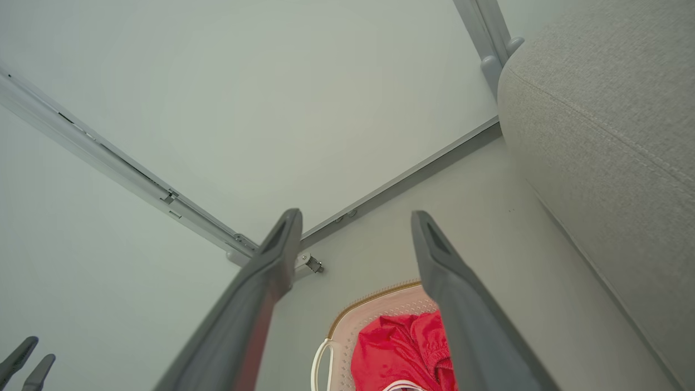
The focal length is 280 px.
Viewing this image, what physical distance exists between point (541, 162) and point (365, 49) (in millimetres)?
476

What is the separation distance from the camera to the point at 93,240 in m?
0.62

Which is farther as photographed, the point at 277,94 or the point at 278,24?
the point at 277,94

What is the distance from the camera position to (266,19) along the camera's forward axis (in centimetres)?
61.1

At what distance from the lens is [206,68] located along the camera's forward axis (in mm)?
674

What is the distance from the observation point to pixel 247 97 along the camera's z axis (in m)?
0.72

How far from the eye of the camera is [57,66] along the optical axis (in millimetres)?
659

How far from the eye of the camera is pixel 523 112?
0.36m

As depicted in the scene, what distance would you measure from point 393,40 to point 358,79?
11.8 cm

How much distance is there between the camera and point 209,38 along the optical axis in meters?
0.63

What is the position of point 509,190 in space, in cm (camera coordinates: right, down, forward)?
(38.6, -1.1, 64.7)

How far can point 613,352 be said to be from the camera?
0.36 meters

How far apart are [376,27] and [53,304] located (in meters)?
0.89

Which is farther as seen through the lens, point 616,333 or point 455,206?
point 455,206

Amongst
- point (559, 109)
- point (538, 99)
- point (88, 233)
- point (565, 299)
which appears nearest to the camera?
point (559, 109)

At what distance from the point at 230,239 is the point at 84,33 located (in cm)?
68.2

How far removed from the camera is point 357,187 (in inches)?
34.89

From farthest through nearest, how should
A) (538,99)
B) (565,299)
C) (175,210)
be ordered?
(175,210), (565,299), (538,99)

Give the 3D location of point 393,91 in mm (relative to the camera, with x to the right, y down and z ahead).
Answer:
(118, -267, 701)

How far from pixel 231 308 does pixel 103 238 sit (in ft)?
2.63

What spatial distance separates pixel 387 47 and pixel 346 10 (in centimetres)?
12.1

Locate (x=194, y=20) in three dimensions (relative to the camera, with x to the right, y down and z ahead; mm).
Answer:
(-351, -403, 610)

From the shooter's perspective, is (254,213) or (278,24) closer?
(278,24)
